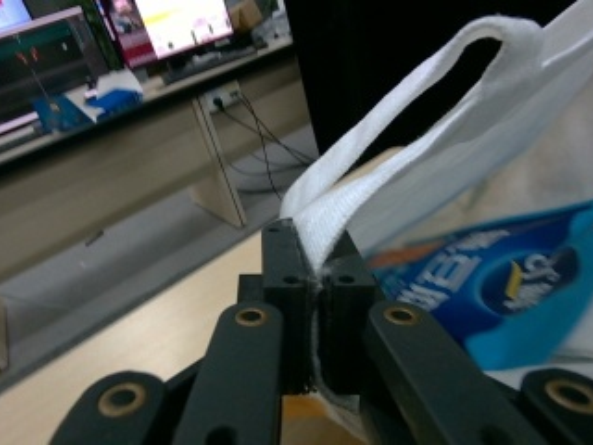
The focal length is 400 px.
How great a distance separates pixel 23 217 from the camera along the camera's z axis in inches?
55.39

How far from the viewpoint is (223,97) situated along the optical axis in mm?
1743

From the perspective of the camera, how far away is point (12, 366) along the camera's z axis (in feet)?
4.941

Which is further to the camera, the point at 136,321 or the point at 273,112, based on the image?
the point at 273,112

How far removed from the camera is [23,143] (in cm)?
140.4

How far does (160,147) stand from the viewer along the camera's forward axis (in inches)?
64.95

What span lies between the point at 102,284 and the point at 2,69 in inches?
40.11

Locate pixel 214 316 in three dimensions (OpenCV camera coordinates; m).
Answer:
(-0.108, 0.122, 0.518)

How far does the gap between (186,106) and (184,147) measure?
6.81 inches

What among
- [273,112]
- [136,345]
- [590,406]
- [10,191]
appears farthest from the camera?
[273,112]

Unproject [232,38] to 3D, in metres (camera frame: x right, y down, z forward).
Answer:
(-0.328, -0.939, 2.024)

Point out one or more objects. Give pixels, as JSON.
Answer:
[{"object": "packet", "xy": [506, 279]}]

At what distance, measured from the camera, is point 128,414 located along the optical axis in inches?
2.01

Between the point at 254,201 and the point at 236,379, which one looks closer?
the point at 236,379

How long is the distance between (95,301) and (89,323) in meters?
0.151

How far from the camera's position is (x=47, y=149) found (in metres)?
1.349

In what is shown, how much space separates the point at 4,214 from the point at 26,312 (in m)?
0.668

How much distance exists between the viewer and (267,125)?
196.0 centimetres
